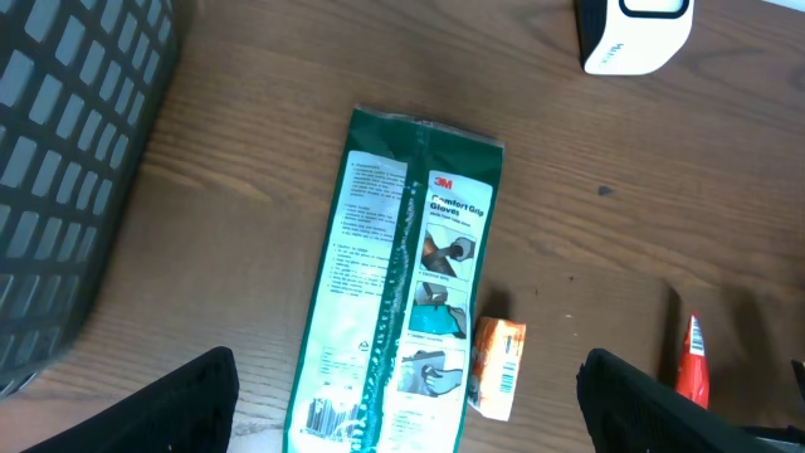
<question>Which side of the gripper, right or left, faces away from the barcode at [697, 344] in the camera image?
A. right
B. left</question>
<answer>B</answer>
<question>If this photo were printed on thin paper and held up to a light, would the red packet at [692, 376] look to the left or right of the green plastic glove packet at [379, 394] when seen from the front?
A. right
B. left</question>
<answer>A</answer>
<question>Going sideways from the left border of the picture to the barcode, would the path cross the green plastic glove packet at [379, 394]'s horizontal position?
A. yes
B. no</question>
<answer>A</answer>
